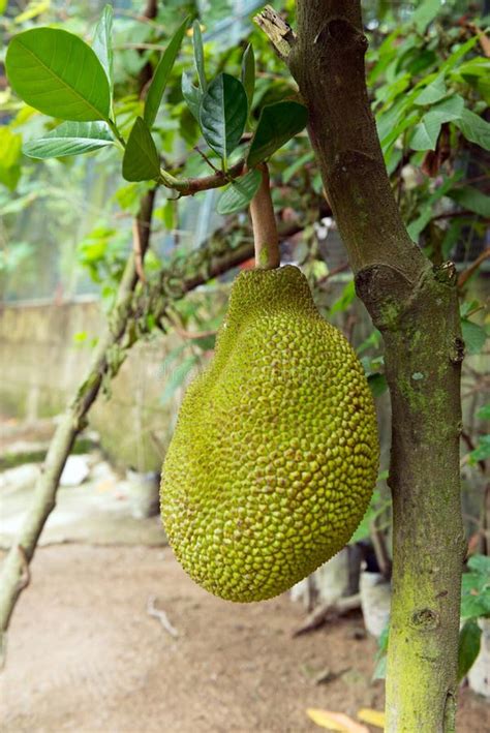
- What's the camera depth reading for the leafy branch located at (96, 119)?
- 1019 millimeters
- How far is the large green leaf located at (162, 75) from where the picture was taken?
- 1016 millimeters
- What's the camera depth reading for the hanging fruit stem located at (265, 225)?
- 1160 millimeters
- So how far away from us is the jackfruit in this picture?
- 1081 millimeters
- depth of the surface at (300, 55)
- 1072 millimeters
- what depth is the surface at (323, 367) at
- 1111 millimeters
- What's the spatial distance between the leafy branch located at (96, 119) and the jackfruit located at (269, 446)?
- 374 millimeters
